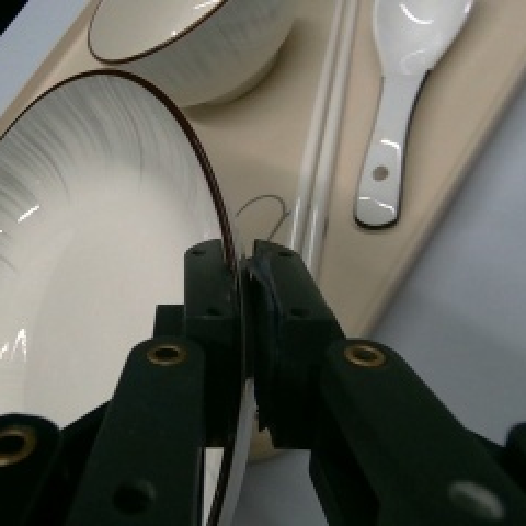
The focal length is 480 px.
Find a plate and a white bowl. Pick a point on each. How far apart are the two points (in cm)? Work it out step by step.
Plate: at (93, 202), depth ≈ 20.4 cm
White bowl: at (198, 47), depth ≈ 21.0 cm
Difference in the image plane ≈ 8.3 cm
Depth difference = 21.0 - 20.4 = 0.6 cm
Straight-line distance = √(difference in the image plane² + depth difference²) = √(8.3² + 0.6²) = 8.3 cm
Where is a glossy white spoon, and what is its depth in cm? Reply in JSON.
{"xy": [417, 25], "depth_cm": 20.4}
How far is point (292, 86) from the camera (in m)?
0.248
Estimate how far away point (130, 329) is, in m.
0.177
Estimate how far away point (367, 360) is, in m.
0.072
